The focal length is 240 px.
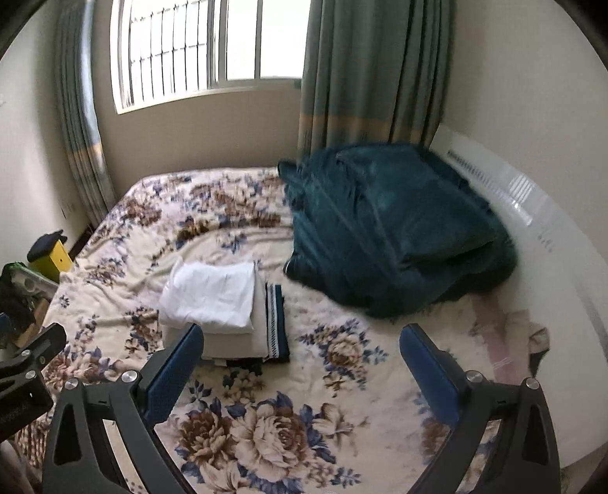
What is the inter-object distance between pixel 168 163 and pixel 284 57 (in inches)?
42.32

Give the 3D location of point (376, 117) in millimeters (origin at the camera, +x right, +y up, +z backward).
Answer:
(446, 803, -1290)

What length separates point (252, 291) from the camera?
22.79 inches

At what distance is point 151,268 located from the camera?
2.426 feet

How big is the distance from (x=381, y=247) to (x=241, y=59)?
1.455 m

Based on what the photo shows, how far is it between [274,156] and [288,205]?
0.613 meters

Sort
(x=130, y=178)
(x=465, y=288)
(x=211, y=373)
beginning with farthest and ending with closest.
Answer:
(x=130, y=178)
(x=465, y=288)
(x=211, y=373)

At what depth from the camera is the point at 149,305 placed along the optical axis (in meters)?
0.623

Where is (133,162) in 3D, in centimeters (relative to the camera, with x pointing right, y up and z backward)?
(-125.9, 64.0, -138.7)

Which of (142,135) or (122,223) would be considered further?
(142,135)

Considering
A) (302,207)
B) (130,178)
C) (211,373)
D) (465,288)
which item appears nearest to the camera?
(211,373)

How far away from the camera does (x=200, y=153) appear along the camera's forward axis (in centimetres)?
143.5

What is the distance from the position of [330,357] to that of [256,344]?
20.0 cm

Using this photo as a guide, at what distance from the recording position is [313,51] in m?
1.043

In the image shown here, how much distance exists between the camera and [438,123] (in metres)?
1.237

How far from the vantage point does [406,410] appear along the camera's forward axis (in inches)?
17.64

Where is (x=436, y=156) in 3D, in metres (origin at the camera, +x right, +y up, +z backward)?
(0.684, 0.472, -1.050)

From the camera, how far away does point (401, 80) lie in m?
1.112

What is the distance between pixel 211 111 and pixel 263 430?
160.3cm

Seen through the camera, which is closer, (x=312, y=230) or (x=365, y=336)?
(x=365, y=336)

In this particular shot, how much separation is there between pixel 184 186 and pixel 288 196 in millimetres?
605

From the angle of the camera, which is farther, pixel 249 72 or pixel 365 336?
pixel 249 72

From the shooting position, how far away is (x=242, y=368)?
52.2cm
